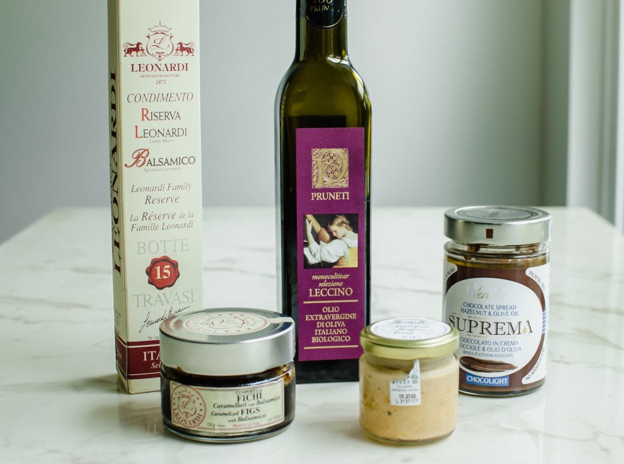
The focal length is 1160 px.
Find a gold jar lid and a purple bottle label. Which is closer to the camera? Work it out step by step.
Gold jar lid: pixel (409, 338), depth ≈ 61.7 cm
Purple bottle label: pixel (330, 243), depth ≈ 71.9 cm
Compare the depths: 61.7 < 71.9
Closer: gold jar lid
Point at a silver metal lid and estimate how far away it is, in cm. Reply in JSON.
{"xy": [226, 341], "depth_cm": 61.3}
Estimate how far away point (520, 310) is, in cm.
67.2
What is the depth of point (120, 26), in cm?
66.7
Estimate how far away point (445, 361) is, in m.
0.627
